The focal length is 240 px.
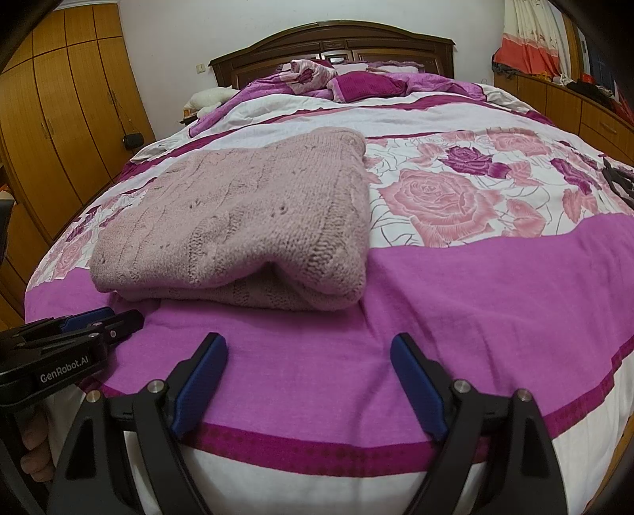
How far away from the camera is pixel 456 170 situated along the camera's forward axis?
0.705 feet

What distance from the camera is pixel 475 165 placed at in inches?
8.52

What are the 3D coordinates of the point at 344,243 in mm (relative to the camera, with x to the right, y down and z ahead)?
(17, -12, 107)

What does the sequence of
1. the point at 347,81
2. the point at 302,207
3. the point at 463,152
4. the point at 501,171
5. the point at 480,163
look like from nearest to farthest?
1. the point at 302,207
2. the point at 501,171
3. the point at 480,163
4. the point at 463,152
5. the point at 347,81

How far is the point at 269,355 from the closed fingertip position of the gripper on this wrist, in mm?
26

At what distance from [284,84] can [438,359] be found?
97.3cm

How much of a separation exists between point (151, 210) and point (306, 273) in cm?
15.9

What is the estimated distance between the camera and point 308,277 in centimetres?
10.5

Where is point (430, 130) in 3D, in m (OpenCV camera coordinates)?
(0.212, -0.237, 0.321)

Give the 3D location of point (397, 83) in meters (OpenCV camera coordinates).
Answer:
(0.312, -0.636, 0.599)

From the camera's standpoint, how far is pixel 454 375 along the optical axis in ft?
0.28

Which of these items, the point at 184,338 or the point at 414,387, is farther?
the point at 184,338

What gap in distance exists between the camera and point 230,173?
0.19 meters

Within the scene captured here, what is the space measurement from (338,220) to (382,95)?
2.601 feet

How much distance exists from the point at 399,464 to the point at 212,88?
238.7 centimetres

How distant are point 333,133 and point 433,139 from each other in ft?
0.62

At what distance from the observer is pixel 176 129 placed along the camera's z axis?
1.94 m

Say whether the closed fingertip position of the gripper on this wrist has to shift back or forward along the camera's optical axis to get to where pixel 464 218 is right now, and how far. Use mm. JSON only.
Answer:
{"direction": "forward", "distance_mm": 29}

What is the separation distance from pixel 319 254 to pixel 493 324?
9.5 centimetres

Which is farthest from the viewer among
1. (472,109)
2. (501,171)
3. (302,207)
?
(472,109)

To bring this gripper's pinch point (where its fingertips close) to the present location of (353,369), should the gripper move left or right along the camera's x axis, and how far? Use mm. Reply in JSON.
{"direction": "right", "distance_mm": 20}

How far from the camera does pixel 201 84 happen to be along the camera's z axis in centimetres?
159.4

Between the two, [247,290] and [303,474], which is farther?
[247,290]

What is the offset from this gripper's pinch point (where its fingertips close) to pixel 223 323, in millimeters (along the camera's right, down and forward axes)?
(-47, -7, 0)

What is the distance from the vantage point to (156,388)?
0.217ft

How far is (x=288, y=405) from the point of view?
9.0cm

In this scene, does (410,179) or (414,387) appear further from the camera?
(410,179)
